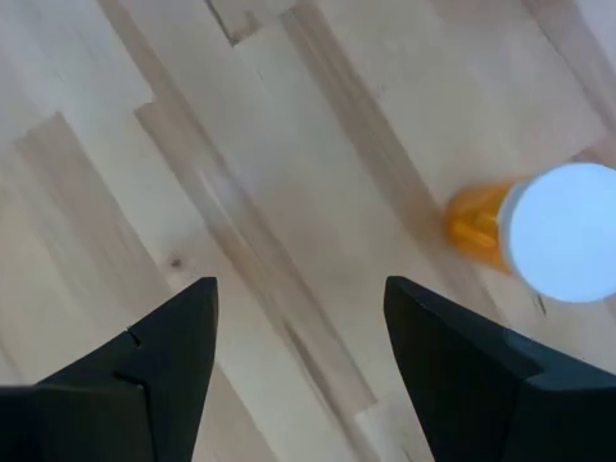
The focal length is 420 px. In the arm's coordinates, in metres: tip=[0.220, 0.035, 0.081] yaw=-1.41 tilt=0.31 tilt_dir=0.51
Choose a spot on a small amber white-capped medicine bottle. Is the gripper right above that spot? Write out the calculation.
Small amber white-capped medicine bottle: at (557, 231)
Going straight down, the gripper lands at: (315, 252)
Gap right in the picture ≈ 0.079 m
Gap up in the picture ≈ 0.016 m
Picture right, in the arm's axes = (cos(yaw), sin(yaw)) = (cos(-1.41), sin(-1.41)) = (0.160, -0.987)
Picture up, in the arm's axes = (-sin(yaw), cos(yaw)) = (0.987, 0.160)
Move = gap right × picture right + gap up × picture up = 0.079 × (0.160, -0.987) + 0.016 × (0.987, 0.160) = (0.028, -0.075) m
Target = tip + move = (0.220, 0.035) + (0.028, -0.075) = (0.248, -0.040) m
Distance to move = √(0.028² + (-0.075)²) = 0.080 m
Lined up (within 0.02 m)? 0.080 ≥ 0.02, so no
